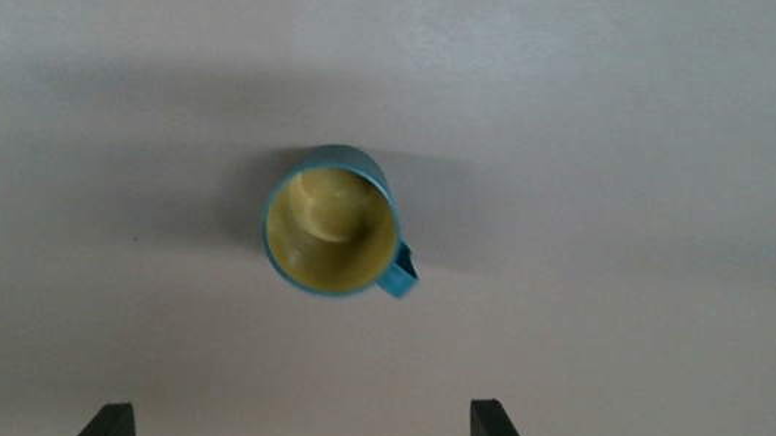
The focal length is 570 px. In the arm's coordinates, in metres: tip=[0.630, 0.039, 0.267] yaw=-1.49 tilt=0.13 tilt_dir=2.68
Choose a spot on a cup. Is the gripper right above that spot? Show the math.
Cup: pixel (331, 226)
Where the gripper would land: (349, 199)
Gap right in the picture ~ -0.014 m
Gap up in the picture ~ -0.022 m
Picture right, in the arm's axes = (cos(yaw), sin(yaw)) = (cos(-1.49), sin(-1.49)) = (0.081, -0.997)
Picture up, in the arm's axes = (-sin(yaw), cos(yaw)) = (0.997, 0.081)
Move = gap right * picture right + gap up * picture up = -0.014 * (0.081, -0.997) + (-0.022) * (0.997, 0.081) = (-0.023, 0.012) m
Goal = tip + move = (0.630, 0.039) + (-0.023, 0.012) = (0.607, 0.051) m
Length of the move = sqrt((-0.023)**2 + 0.012**2) = 0.026 m
Lined up (within 0.02 m)? 0.026 >= 0.02, so no
